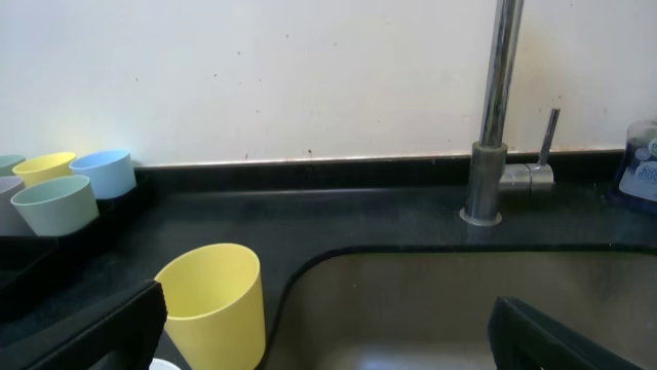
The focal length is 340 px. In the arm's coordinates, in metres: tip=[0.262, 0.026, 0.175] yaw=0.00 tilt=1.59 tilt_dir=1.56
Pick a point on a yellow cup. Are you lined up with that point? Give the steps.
Yellow cup: at (210, 298)
Spot straight below the gripper: below the image
Offset right in the image ≈ -0.110 m
Offset up in the image ≈ 0.123 m
Image right, in the arm's axes = (cos(yaw), sin(yaw)) = (cos(0.00), sin(0.00)) = (1.000, 0.000)
Image up, in the arm's axes = (-sin(yaw), cos(yaw)) = (0.000, 1.000)
Move = offset right × image right + offset up × image up = -0.110 × (1.000, 0.000) + 0.123 × (0.000, 1.000) = (-0.110, 0.123) m
Target = tip + move = (0.262, 0.026) + (-0.110, 0.123) = (0.152, 0.149) m
Distance to move = √((-0.110)² + 0.123²) = 0.165 m
Lined up (within 0.02 m)? 0.165 ≥ 0.02, so no
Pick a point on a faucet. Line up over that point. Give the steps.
Faucet: at (501, 103)
Spot straight below the gripper: below the image
Offset right in the image ≈ 0.174 m
Offset up in the image ≈ 0.275 m
Image right, in the arm's axes = (cos(yaw), sin(yaw)) = (cos(0.00), sin(0.00)) = (1.000, 0.000)
Image up, in the arm's axes = (-sin(yaw), cos(yaw)) = (0.000, 1.000)
Move = offset right × image right + offset up × image up = 0.174 × (1.000, 0.000) + 0.275 × (0.000, 1.000) = (0.174, 0.275) m
Target = tip + move = (0.262, 0.026) + (0.174, 0.275) = (0.436, 0.301) m
Distance to move = √(0.174² + 0.275²) = 0.325 m
Lined up before the move (within 0.02 m)? 0.325 ≥ 0.02, so no
